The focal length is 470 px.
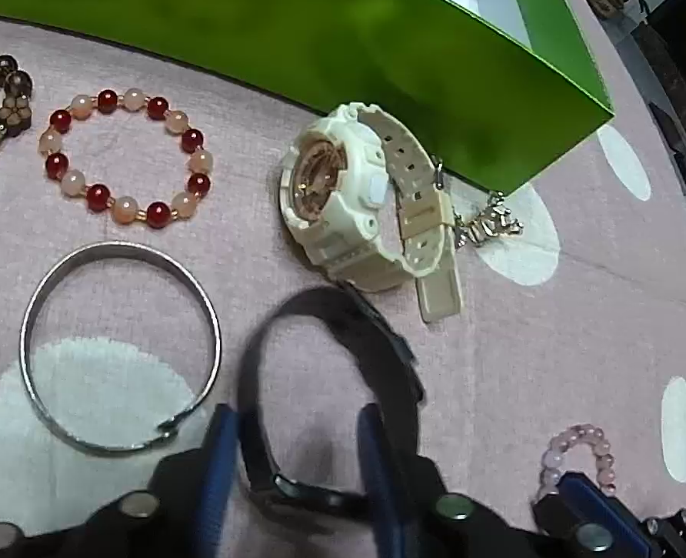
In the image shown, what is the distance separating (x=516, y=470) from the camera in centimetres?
17.0

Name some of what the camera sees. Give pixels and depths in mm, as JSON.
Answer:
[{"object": "small gold charm", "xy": [487, 225], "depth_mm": 193}, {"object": "black watch", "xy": [334, 363], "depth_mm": 152}]

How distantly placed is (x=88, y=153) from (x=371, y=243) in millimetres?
99

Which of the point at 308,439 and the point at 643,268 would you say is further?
the point at 643,268

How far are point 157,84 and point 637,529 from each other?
26.3cm

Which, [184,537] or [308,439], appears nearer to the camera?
[184,537]

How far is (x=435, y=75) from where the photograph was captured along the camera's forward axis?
162 millimetres

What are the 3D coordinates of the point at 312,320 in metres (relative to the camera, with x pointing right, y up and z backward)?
(-0.010, -0.014, -0.154)

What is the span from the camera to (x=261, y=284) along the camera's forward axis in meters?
0.151

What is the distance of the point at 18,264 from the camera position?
0.385 ft

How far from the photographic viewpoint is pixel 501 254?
0.207m

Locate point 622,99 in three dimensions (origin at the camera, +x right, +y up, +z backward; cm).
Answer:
(27.9, 17.6, -38.3)

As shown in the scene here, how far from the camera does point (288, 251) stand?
160 mm

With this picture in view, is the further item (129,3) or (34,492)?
(129,3)

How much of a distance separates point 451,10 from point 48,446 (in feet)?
0.591

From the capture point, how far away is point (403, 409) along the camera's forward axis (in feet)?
0.469

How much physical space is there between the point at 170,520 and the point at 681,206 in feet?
1.551

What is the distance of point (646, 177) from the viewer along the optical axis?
33.5 centimetres
